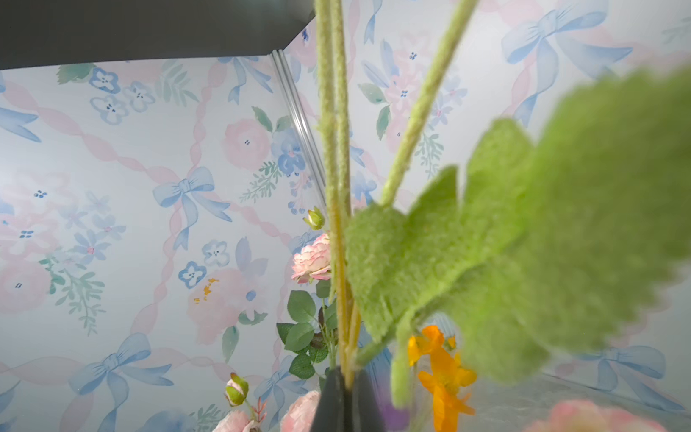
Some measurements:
- Could you check which is nearer to the camera, point (204, 121) or point (79, 396)? Tell me briefly.
- Point (79, 396) is the nearer one.
- how far point (152, 340) from point (79, 396)
Use millimetres. Roughly is fine. Tell me briefly.
- Looks like 151 mm.
- how far away is point (370, 68) from the camera in this shot
Use millimetres. Roughly is fine. Tell me briefly.
- That's 722 mm.
